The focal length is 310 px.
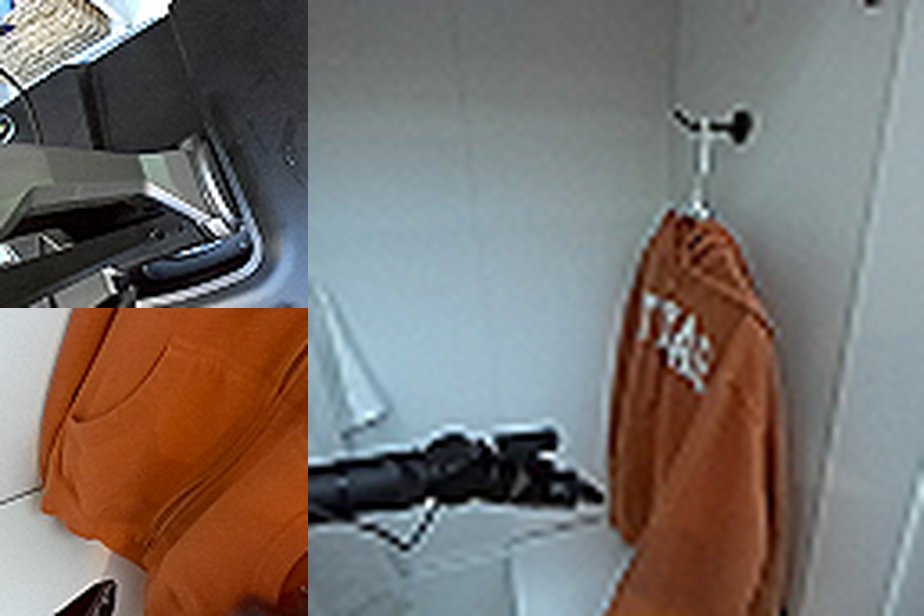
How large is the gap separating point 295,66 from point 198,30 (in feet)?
0.50

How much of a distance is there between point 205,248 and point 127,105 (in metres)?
0.26

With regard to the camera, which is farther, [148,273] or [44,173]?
[148,273]

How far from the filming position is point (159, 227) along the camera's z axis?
261 millimetres

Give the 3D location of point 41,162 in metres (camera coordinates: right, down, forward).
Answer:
(-0.056, 0.005, 0.164)

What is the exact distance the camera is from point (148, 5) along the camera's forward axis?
705 millimetres

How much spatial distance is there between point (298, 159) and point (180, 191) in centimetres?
16.7

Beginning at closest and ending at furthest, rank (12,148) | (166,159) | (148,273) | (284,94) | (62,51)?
(12,148)
(166,159)
(284,94)
(148,273)
(62,51)

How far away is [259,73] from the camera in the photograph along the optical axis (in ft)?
1.30

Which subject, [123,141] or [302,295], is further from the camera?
[123,141]

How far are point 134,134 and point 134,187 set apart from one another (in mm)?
271

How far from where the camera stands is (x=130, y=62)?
550 millimetres

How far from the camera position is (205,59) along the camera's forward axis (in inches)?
17.27

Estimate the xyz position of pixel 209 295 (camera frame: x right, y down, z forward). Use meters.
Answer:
(0.069, 0.174, 0.377)

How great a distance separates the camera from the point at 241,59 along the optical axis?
0.41 m

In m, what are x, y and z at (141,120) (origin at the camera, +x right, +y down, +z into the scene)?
(-0.019, -0.054, 0.505)

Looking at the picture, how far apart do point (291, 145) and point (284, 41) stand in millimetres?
136

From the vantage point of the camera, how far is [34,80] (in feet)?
2.71

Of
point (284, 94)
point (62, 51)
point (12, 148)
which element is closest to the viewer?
point (12, 148)

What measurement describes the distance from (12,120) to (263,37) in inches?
17.85

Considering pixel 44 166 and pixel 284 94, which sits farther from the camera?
pixel 284 94

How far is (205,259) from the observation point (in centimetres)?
42.5

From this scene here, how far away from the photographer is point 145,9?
70.8cm
